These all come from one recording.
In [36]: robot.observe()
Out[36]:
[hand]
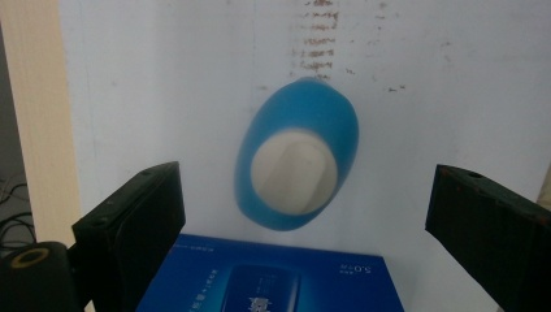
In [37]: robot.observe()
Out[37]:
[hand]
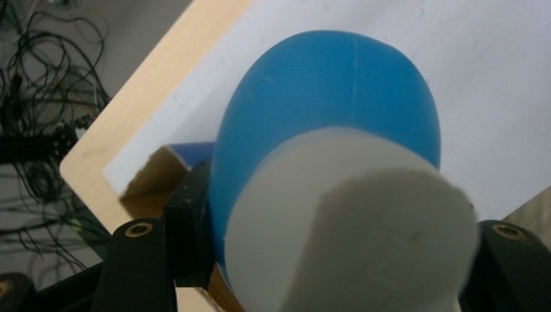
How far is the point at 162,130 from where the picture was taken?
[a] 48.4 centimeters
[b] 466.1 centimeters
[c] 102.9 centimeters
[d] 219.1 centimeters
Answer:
a
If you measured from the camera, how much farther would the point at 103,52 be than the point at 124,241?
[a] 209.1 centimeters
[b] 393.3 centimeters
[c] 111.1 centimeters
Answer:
c
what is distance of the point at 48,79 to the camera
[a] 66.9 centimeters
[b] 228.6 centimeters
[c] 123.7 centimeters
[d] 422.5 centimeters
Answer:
c
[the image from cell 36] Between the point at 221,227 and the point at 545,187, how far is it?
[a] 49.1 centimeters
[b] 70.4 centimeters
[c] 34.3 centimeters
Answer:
c
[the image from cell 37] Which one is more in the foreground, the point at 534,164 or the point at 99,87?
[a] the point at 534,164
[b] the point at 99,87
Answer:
a
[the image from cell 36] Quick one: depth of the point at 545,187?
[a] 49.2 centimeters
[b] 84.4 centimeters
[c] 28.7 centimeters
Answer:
c
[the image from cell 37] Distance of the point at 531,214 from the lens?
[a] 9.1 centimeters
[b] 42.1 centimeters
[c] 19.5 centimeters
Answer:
b
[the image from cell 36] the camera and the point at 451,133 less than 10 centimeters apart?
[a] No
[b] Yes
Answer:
a
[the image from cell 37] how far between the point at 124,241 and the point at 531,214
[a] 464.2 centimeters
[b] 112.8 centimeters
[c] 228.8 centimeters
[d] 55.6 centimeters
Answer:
d
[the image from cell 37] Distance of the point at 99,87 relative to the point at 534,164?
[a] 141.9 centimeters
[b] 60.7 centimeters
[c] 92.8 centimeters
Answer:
a
